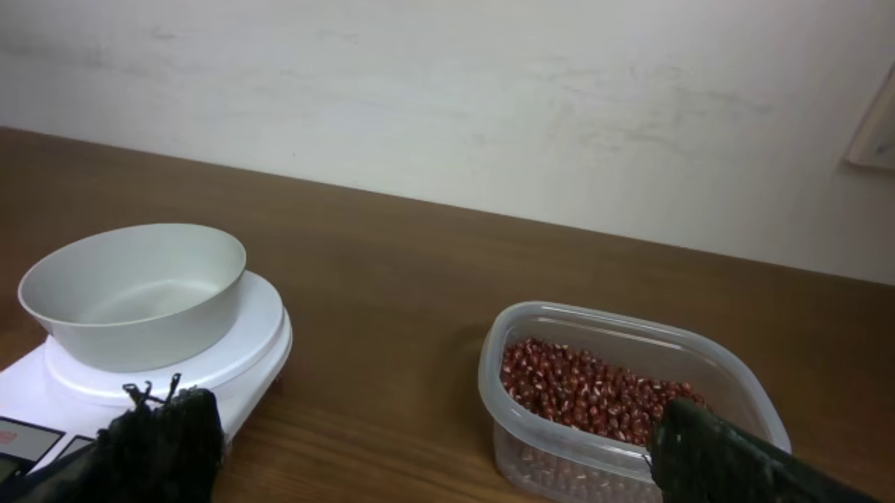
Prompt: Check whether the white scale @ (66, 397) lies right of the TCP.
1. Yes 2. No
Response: 2

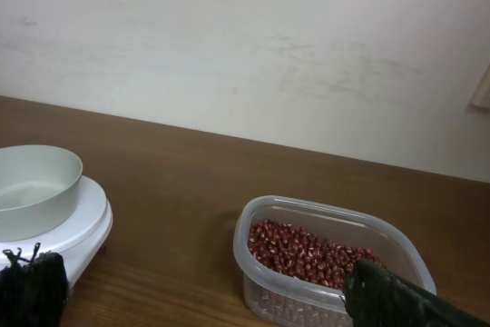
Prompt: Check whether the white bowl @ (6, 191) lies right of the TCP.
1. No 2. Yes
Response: 1

